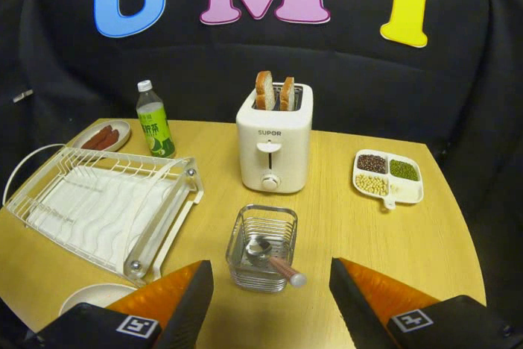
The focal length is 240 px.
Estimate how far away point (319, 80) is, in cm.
63.5
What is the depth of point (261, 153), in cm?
38.3
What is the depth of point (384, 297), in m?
0.087
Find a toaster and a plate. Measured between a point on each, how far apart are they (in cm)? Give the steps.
Toaster: pixel (273, 130), depth: about 35.5 cm
Plate: pixel (97, 294), depth: about 23.6 cm
Difference across the image: about 37.0 cm
Depth difference = 35.5 - 23.6 = 11.9 cm
Total distance = sqrt(difference across the image^2 + depth difference^2) = sqrt(37.0^2 + 11.9^2) = 38.9 cm
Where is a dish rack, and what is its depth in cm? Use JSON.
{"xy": [104, 201], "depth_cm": 40.6}
